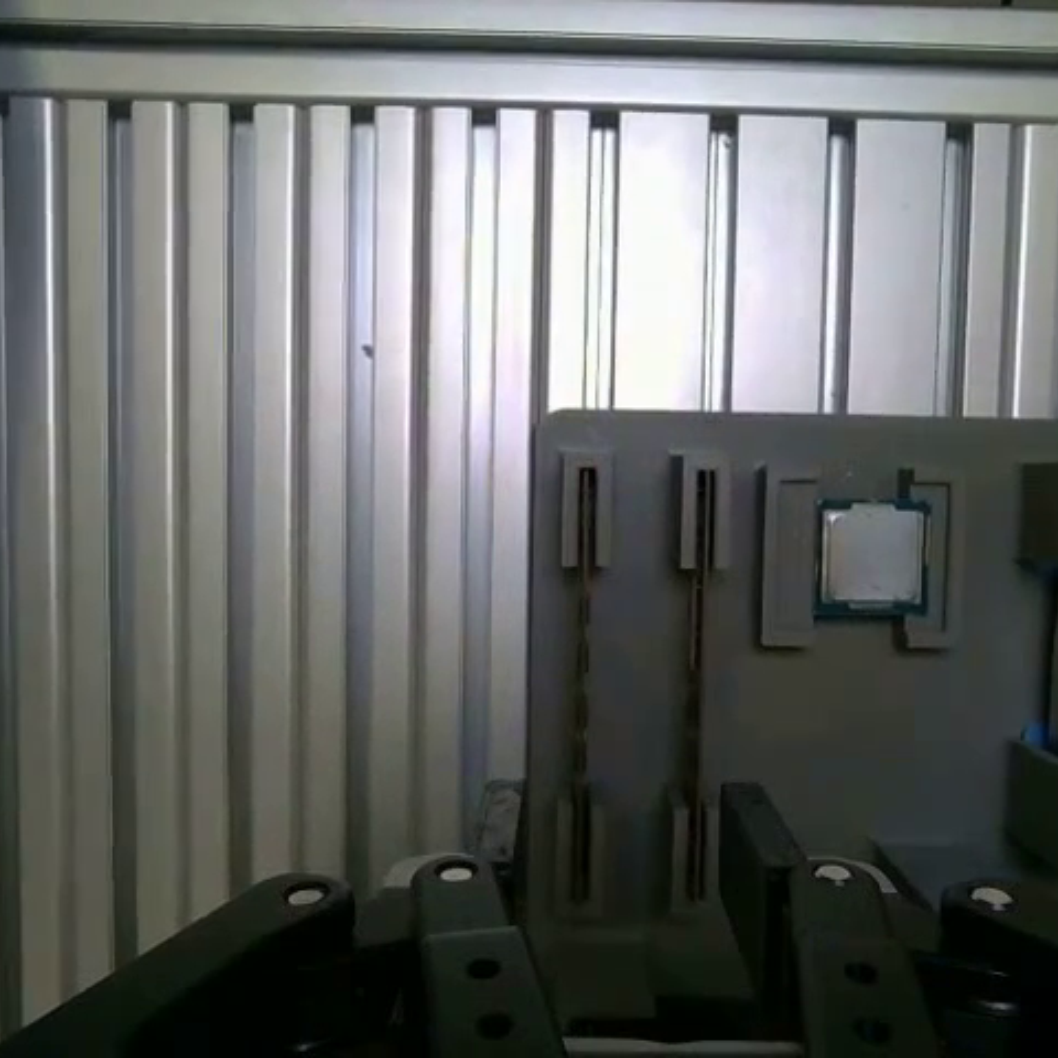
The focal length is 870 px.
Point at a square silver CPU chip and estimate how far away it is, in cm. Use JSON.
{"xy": [873, 538], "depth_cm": 27.4}
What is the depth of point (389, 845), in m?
0.296
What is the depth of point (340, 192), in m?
0.286
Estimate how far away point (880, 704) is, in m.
0.289
